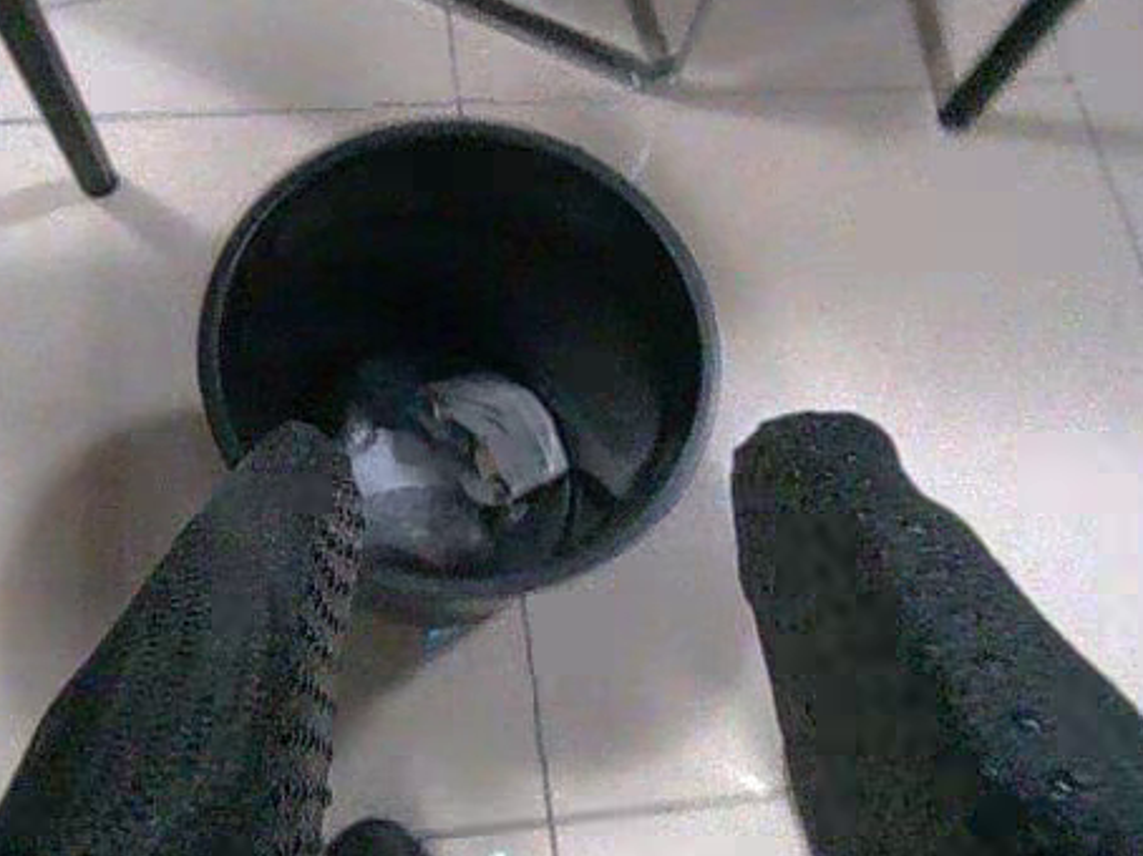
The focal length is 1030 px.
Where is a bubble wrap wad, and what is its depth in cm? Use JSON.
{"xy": [1015, 839], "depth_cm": 5.8}
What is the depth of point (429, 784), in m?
0.641
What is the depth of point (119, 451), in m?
0.694
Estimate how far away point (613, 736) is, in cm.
65.7
